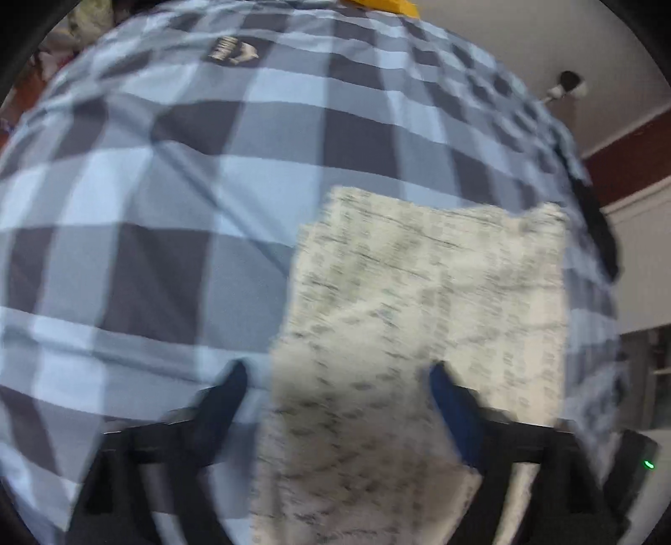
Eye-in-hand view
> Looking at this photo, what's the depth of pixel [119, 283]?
5.1 in
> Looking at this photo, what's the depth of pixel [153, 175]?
5.9 in
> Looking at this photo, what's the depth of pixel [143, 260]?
5.4 in
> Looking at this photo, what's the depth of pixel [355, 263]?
6.9 in
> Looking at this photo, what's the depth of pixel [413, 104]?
10.6 in
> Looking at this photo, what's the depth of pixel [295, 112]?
8.1 in
